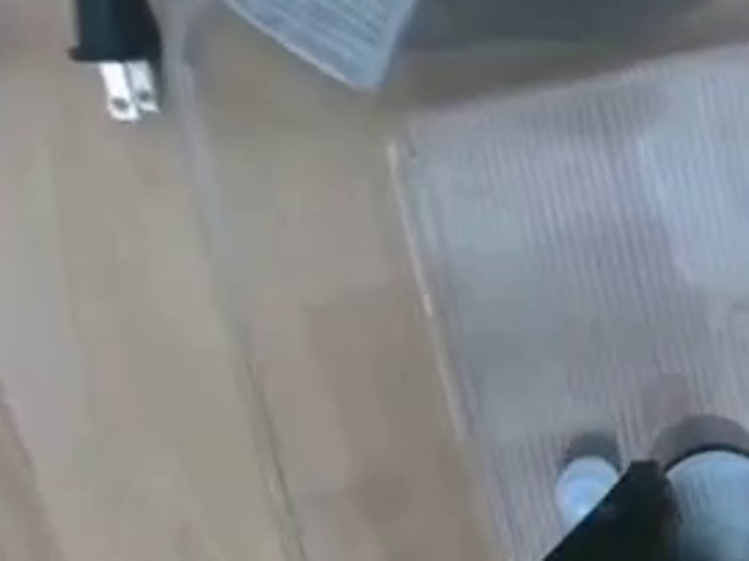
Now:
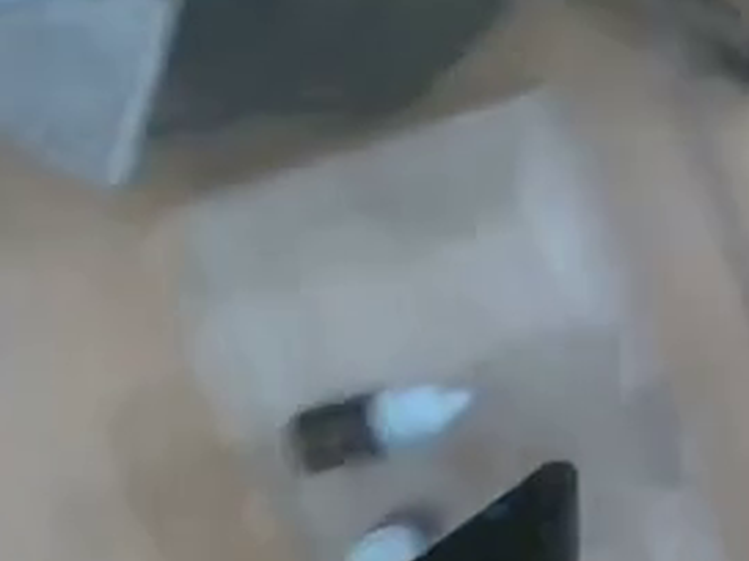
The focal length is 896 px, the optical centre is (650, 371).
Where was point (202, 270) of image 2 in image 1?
[424, 182]
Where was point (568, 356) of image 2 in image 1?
out of view
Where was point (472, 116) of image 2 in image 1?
[705, 59]
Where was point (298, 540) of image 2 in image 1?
[486, 453]
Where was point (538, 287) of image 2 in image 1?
[747, 239]
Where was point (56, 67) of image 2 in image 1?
out of view
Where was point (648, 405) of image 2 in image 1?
out of view
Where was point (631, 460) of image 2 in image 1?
out of view
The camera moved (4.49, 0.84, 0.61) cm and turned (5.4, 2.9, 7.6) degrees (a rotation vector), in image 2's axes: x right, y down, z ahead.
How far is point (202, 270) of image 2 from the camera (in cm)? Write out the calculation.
Match in image 1: (424, 182)
Lens distortion: small
Corrected for the turn = (424, 182) rotated by (-5.4, -2.9, -7.6) degrees = (361, 301)
Shift in x = 361 - 202 = 159 px
Pixels from centre = 361 - 650 = -289 px
Depth = (focal length * move right - pixels from centre * move ahead) / shift = (896 * 4.49 - (-289) * 0.61) / 159 = (4023.04 - (-176.29)) / 159 = 4199.33 / 159 = 26.4 cm
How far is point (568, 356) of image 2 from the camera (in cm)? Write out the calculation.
Match in image 1: out of view, so can't triangulate
Estimated depth: about 26.7 cm
